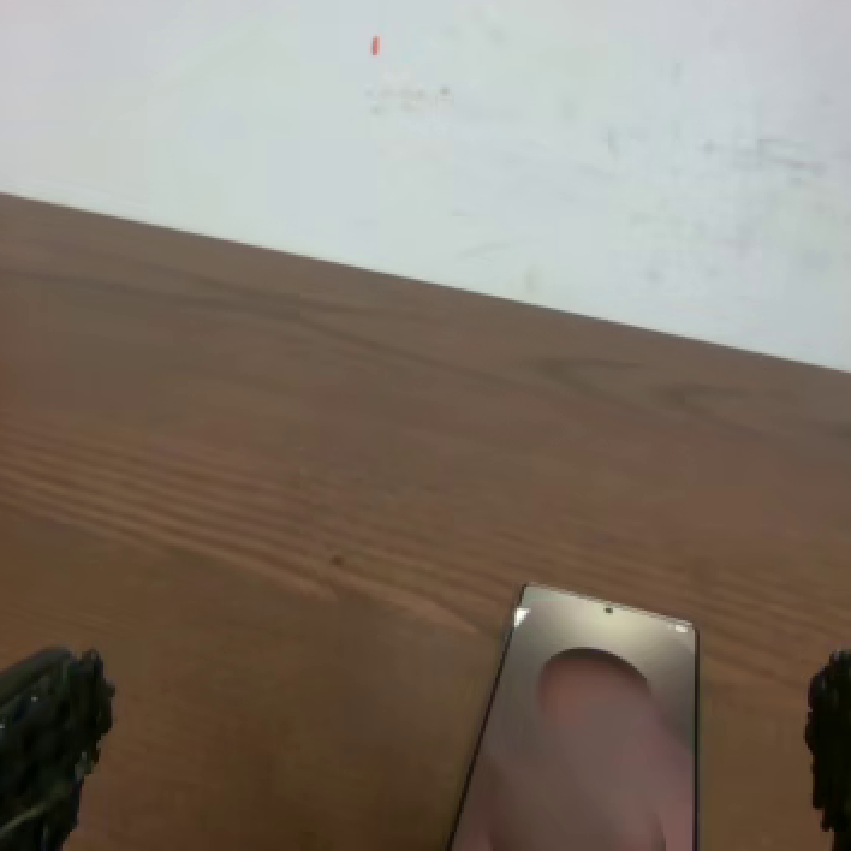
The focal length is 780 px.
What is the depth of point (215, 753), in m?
0.264
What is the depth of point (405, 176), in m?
0.596
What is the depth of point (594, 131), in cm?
55.4
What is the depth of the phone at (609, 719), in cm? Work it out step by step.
Actual span ≈ 8.4 cm
Opposite edges: (484, 717), (698, 722)
Span in the image = √((698 - 484)² + (722 - 717)²) = 214 px
Distance from the camera = focal length · actual span / span in the image = 780 · 8.4 / 214 = 30.6 cm
